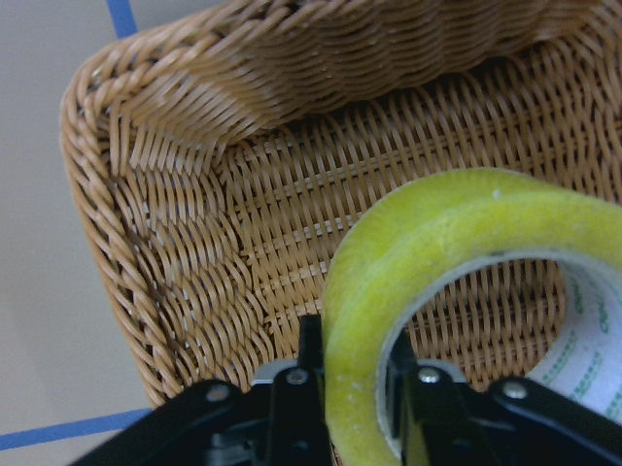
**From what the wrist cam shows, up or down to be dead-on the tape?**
up

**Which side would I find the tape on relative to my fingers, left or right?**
right

